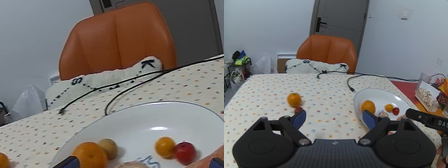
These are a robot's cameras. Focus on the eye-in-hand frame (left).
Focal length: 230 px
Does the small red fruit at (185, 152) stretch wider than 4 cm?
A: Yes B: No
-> B
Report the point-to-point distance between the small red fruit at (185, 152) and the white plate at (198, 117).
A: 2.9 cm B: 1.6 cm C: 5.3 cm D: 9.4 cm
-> C
